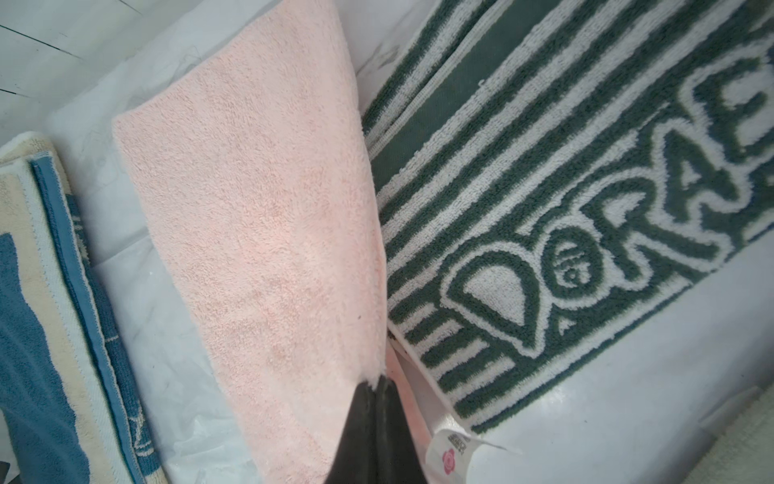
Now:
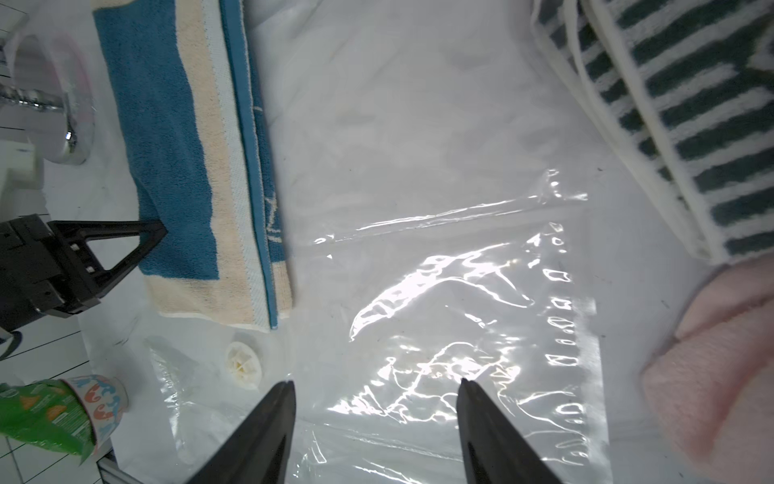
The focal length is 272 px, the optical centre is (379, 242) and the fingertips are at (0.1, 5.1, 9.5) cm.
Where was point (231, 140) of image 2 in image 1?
[86, 374]
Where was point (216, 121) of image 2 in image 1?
[70, 357]
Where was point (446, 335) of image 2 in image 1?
out of view
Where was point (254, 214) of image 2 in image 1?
[120, 437]
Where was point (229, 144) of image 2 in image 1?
[85, 378]
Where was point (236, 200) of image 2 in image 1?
[100, 427]
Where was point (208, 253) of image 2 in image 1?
[82, 474]
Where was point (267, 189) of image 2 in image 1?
[130, 409]
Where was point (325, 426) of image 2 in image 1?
out of view
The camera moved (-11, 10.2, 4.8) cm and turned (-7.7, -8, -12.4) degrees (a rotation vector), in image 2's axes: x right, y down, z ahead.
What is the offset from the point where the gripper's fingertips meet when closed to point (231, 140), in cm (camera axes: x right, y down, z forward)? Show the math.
Same point in image 1: (86, 374)
Lens distortion: small, but non-square pixels can throw off triangulation
Estimated depth ≈ 24.5 cm
Right of the camera ≈ -13.4 cm
Down from the camera ≈ -8.6 cm
From the fingertips = (right, down, depth) − fingertips = (-13.4, -8.6, 24.5) − (0.1, 5.1, 9.5) = (-13.5, -13.7, 15.0) cm
Between the fingers? no
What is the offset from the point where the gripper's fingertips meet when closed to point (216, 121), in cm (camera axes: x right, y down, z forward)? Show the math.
Same point in image 1: (70, 357)
Lens distortion: small, but non-square pixels can throw off triangulation
Estimated depth ≈ 24.9 cm
Right of the camera ≈ -15.0 cm
Down from the camera ≈ -10.4 cm
From the fingertips = (right, down, depth) − fingertips = (-15.0, -10.4, 24.9) − (0.1, 5.1, 9.5) = (-15.1, -15.5, 15.4) cm
Between the fingers? no
